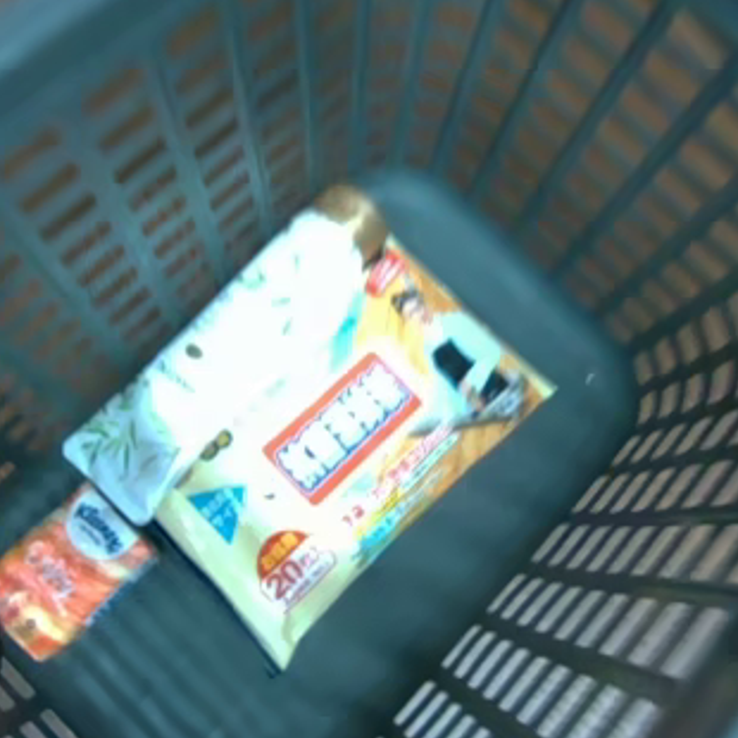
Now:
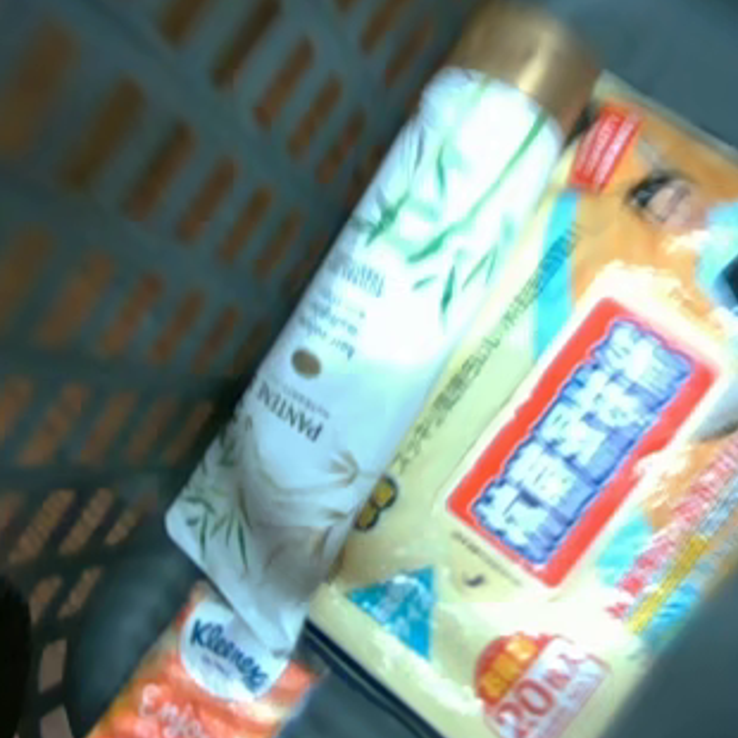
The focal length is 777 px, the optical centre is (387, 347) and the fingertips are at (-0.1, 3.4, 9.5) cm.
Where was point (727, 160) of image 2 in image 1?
[444, 293]
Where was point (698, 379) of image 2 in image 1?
[412, 403]
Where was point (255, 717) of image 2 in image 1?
[107, 573]
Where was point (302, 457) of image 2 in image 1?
[180, 405]
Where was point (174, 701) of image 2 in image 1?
[53, 554]
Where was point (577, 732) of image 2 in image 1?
[314, 598]
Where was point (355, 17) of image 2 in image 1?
[270, 171]
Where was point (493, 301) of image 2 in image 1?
[311, 339]
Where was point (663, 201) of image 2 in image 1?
[410, 306]
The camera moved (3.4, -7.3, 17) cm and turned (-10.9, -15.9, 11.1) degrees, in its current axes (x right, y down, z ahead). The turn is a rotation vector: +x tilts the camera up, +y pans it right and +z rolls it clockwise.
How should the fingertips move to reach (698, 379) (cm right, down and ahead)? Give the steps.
Same point in image 1: (412, 403)
Lens distortion: small
Without the rotation = (412, 403) rotated by (10.9, 15.9, -11.1) degrees = (632, 226)
Disparity in y = 226 - 379 = -153 px
Pixels from centre = 226 - 347 = -121 px
Depth = (focal length * move down - pixels from centre * move ahead) / disparity = (777 * (-7.3) - (-121) * 17) / (-153) = (-5672.1 - (-2057)) / (-153) = -3615.1 / (-153) = 23.6 cm
Right of the camera = (x - centre x) * depth / focal length = (698 - 387) * 23.6 / 777 = 9.4 cm
Down from the camera = (y - centre y) * depth / focal length = (379 - 347) * 23.6 / 777 = 1.0 cm
From the fingertips = (right, down, depth) - fingertips = (9.4, 1.0, 23.6) - (-0.1, 3.4, 9.5) = (9.5, -2.4, 14.1) cm
Between the fingers? no
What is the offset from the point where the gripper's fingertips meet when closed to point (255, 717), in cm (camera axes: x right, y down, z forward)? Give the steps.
Same point in image 1: (107, 573)
Lens distortion: small
Without the rotation = (107, 573) rotated by (10.9, 15.9, -11.1) degrees = (369, 437)
Disparity in y = 437 - 717 = -280 px
Pixels from centre = 437 - 347 = 90 px
Depth = (focal length * move down - pixels from centre * move ahead) / disparity = (777 * (-7.3) - 90 * 17) / (-280) = (-5672.1 - 1530) / (-280) = -7202.1 / (-280) = 25.7 cm
Right of the camera ≈ -4.4 cm
Down from the camera ≈ 12.4 cm
From the fingertips = (right, down, depth) - fingertips = (-4.4, 12.4, 25.7) - (-0.1, 3.4, 9.5) = (-4.3, 9.0, 16.2) cm
Between the fingers? no
